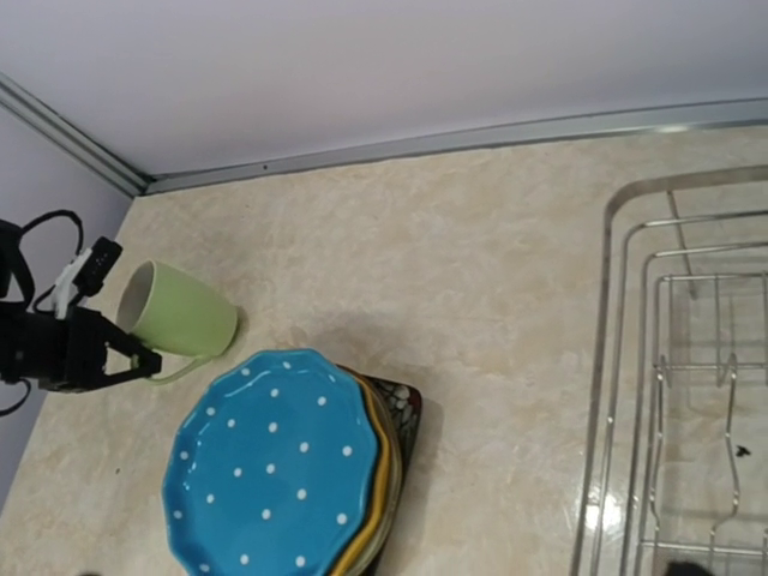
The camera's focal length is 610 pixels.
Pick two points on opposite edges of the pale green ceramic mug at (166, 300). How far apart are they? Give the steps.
Physical size: about 11.8 cm
Edge pixels: (144, 263), (203, 363)
Size in the image = sqrt((203 - 144)^2 + (363 - 263)^2) = 116 px
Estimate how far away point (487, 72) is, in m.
0.53
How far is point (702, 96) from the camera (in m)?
0.46
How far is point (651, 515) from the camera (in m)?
0.35
